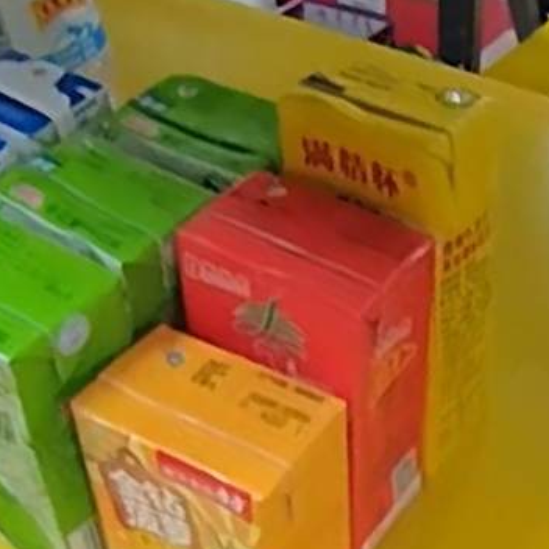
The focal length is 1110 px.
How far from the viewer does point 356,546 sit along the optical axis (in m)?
0.343

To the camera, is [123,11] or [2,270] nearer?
[2,270]

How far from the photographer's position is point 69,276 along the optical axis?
31.6cm

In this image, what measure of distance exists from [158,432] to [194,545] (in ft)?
0.120

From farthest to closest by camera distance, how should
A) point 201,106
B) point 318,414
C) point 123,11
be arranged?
point 123,11 → point 201,106 → point 318,414

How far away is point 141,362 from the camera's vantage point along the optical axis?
316 mm

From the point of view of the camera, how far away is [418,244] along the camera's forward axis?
12.04 inches

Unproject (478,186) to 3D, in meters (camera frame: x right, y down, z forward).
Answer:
(0.059, -0.026, 0.321)

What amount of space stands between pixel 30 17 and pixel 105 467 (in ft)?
0.807

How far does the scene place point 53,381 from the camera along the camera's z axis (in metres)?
0.306

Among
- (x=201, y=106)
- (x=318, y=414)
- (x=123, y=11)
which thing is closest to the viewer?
(x=318, y=414)

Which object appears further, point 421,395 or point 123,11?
point 123,11

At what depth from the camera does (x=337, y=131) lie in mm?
329

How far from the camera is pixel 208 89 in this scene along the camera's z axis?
1.251 feet

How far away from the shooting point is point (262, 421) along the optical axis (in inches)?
11.63

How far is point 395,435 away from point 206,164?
104 mm

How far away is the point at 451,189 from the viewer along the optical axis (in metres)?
0.313

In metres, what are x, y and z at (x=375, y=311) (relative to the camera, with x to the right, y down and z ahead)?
(0.027, 0.010, 0.295)

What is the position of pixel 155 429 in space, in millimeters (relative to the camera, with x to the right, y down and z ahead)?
(-32, 41, 299)

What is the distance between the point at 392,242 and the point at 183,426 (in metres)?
0.075

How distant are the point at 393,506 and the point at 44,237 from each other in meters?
0.137
